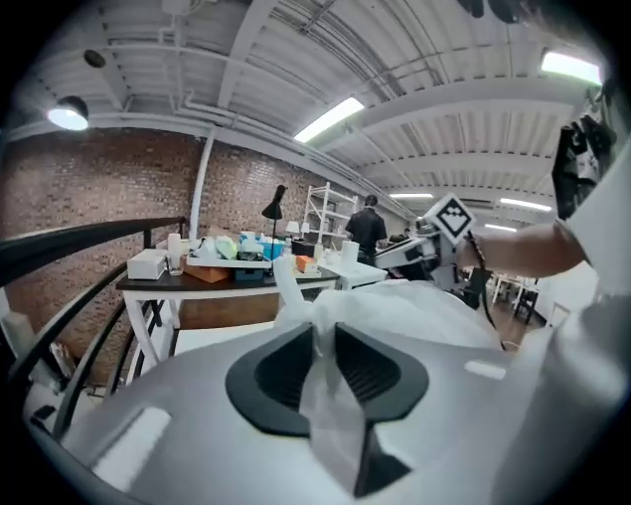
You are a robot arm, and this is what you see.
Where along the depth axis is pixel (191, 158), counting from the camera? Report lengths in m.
About 1.833 m
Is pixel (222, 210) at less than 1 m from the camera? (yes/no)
No
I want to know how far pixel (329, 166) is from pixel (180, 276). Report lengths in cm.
About 359.7 cm
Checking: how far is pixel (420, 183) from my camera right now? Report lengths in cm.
About 366.8 cm
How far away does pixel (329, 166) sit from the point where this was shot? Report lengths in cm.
About 327.5 cm
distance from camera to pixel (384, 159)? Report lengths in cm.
About 302.1 cm
